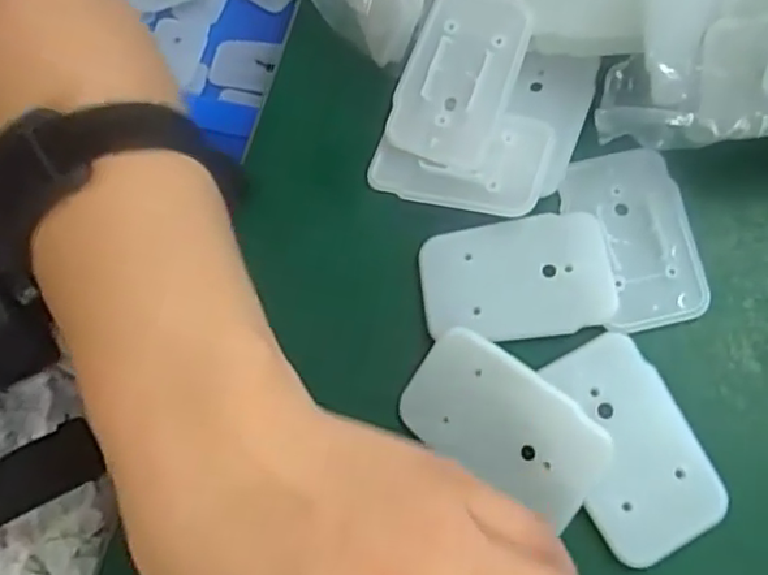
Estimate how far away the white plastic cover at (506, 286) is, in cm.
28.2
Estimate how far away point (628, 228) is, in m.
0.285
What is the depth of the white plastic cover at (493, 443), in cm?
25.9
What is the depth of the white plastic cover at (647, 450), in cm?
25.8
